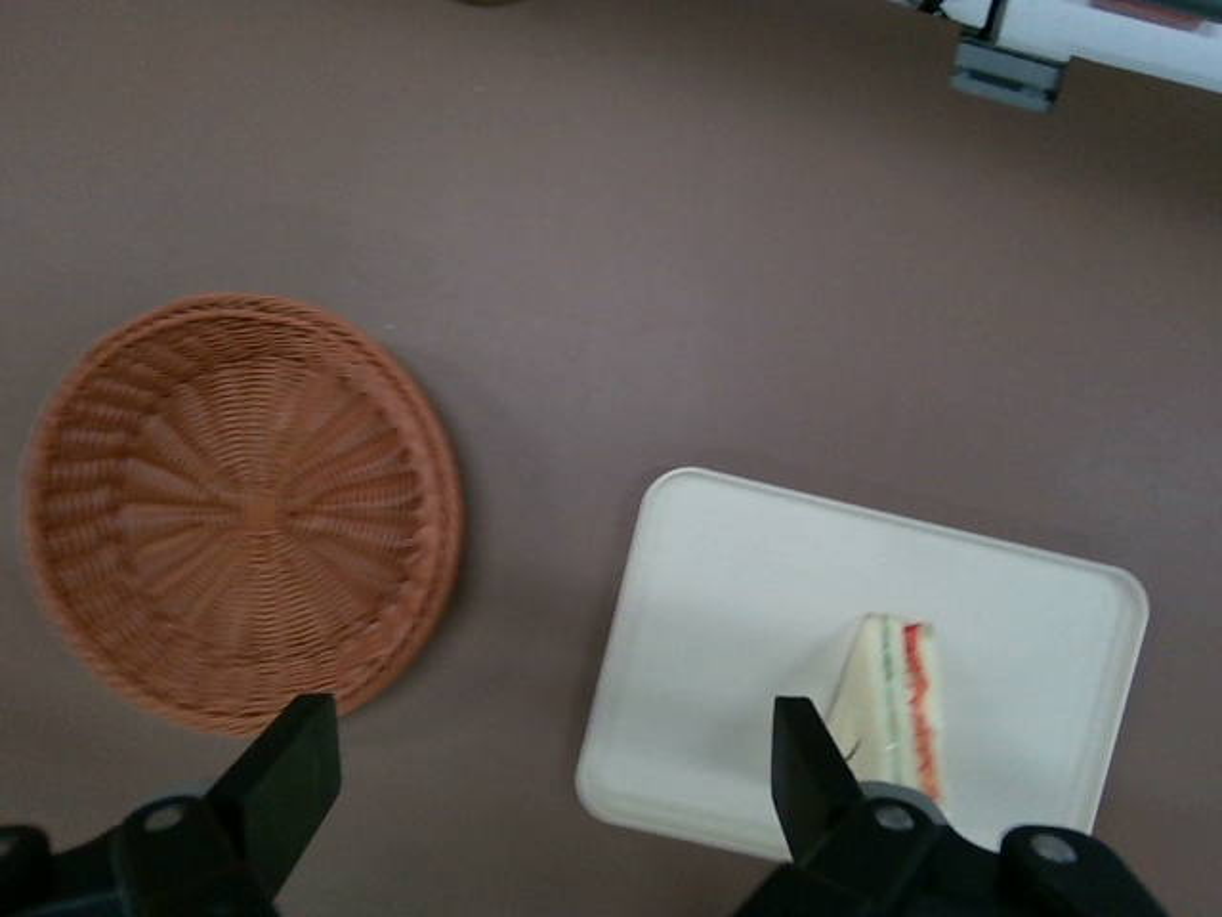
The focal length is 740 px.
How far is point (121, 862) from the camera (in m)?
0.096
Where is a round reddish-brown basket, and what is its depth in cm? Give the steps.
Location: (243, 505)
Endpoints: (29, 558), (454, 463)
Size in pixels = sqrt((454 - 29)^2 + (558 - 463)^2) = 435 px
True size: about 29.1 cm
Depth = focal length * true size / size in pixels = 740 * 29.1 / 435 = 49.5 cm
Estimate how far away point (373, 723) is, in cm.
54.1
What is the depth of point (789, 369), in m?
0.535
